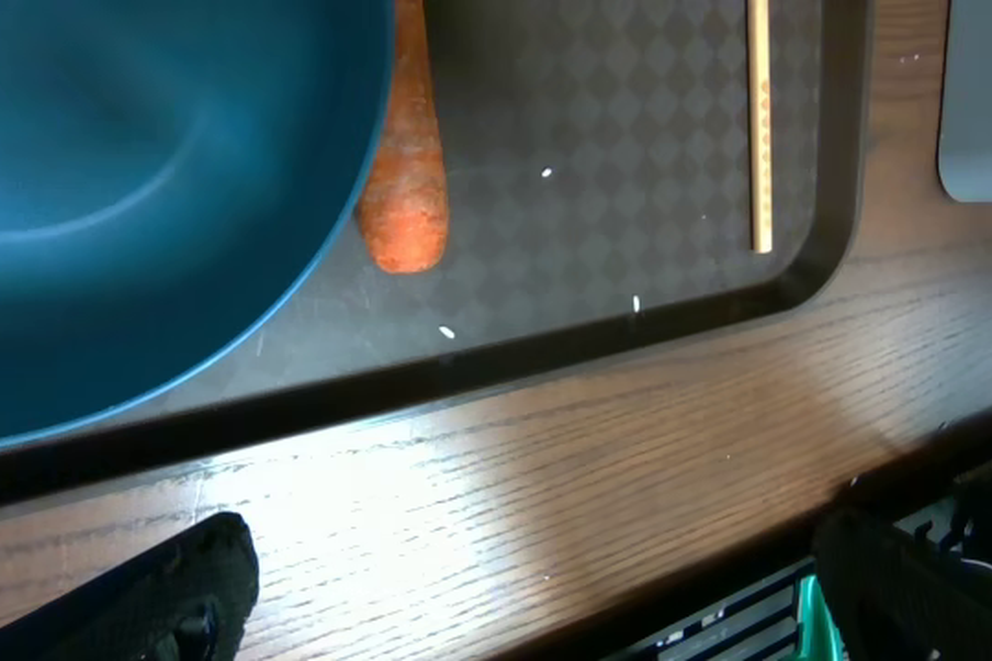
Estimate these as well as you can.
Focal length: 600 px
> The gripper should point straight at the dark blue bowl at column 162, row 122. How far must it move in each in-plane direction in mm? No need to be exact. Number only. Use signs: + is right and down.
(-107, -52)
> Estimate the sideways and vertical offset of the carrot from the gripper's line of sight. Measure in mm. No need to be exact. Number only. Use signs: + is right and down.
(-38, -29)
> How far forward along the tool axis does the brown serving tray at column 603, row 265 sit relative to the gripper's fingertips in mm? No need to be exact. Number only.
158
> Sideways adjustment for the brown serving tray in mm? No need to be exact. Number only. Positive means right.
29
> How far is the dark blue bowl in front of your fingers, counting only the gripper's forward direction in mm? No need to be exact. Number only.
110
> how much further forward from the gripper tips to the carrot
Measure in mm. No need to be exact. Number only.
104
